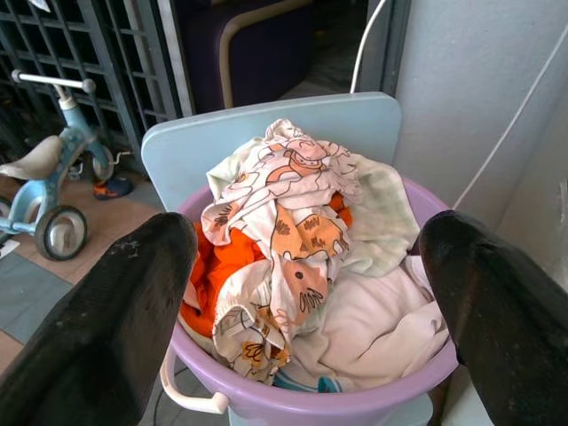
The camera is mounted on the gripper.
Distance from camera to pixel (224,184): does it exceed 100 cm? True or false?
False
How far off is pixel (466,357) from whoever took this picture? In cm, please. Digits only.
8.1
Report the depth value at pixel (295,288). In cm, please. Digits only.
33.5
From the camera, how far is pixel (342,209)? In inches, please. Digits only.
17.4
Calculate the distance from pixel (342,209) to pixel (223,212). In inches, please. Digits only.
5.9
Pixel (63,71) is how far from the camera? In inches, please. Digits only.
55.3
